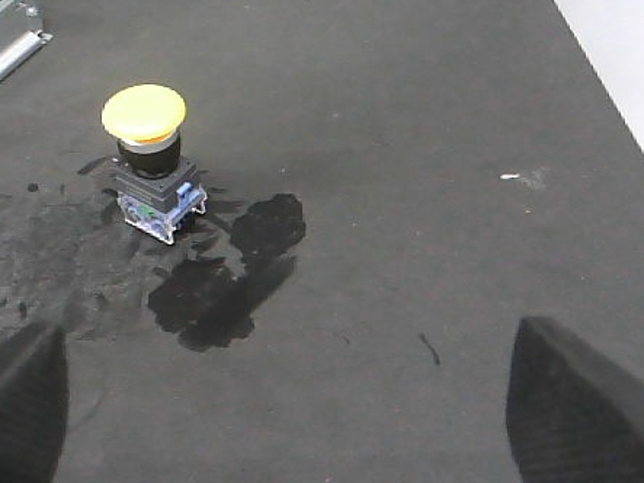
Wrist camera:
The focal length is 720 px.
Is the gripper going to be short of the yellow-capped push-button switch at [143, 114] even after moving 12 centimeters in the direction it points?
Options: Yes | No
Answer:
Yes
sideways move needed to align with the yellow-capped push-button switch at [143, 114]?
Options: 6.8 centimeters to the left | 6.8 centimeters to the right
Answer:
6.8 centimeters to the left
